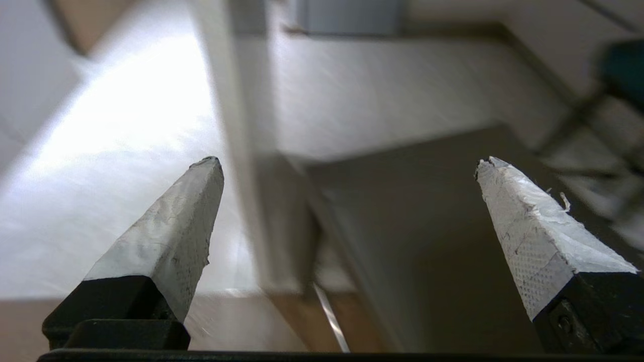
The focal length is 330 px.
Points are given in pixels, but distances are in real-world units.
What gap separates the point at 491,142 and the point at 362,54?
5.199 feet

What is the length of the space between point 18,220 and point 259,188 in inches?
39.00

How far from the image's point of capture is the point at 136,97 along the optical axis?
1586 mm

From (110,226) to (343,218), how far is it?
97.3cm

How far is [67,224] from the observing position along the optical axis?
1.089m

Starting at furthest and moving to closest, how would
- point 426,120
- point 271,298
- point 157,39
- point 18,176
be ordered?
1. point 157,39
2. point 426,120
3. point 18,176
4. point 271,298

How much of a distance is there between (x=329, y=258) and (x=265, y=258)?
0.856 feet

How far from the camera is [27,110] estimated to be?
1312 mm

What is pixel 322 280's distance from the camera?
3.290ft

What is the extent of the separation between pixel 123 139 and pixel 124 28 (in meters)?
1.134

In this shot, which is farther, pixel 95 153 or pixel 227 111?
pixel 95 153

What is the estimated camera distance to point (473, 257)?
0.428 meters

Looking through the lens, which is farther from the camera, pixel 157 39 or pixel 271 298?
pixel 157 39

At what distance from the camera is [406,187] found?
50.1cm

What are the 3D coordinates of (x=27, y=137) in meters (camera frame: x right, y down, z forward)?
(-1.188, -0.193, 1.310)

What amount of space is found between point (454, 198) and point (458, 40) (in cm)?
206.4

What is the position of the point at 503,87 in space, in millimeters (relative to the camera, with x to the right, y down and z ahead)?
(1002, -539, 1804)

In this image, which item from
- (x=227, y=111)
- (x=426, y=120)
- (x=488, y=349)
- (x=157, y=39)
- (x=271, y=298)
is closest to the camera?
(x=488, y=349)

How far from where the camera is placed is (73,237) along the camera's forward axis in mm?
1058

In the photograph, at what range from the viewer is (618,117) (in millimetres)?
1408

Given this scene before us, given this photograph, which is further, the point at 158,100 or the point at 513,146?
the point at 158,100

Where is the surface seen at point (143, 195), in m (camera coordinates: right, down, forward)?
(-0.648, 0.038, 1.182)

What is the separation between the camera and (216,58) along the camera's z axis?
0.436m
